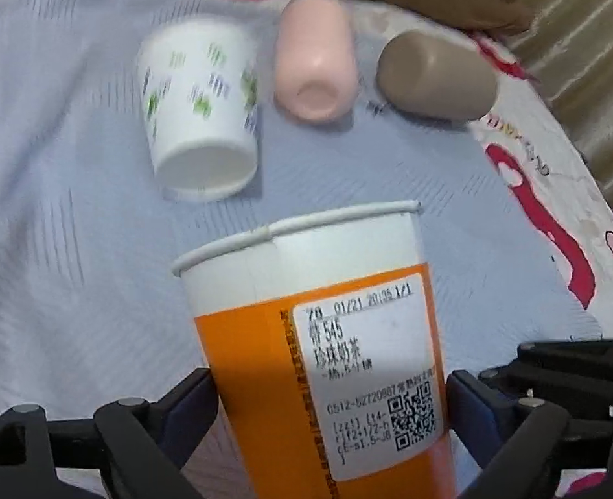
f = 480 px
Relative to the camera, is the surface at (x=233, y=375) farther off than the surface at (x=508, y=268)?
A) Yes
B) No
Answer: B
Relative to the camera, is the surface at (x=372, y=270) farther off than the surface at (x=589, y=302)?
A) Yes
B) No
Answer: B
Relative to the camera, is the surface at (x=262, y=420) farther off than the surface at (x=577, y=121)?
A) Yes
B) No
Answer: B
What distance is the surface at (x=366, y=366) from the camera at?
A) 0.18 m
B) 0.12 m
Answer: B
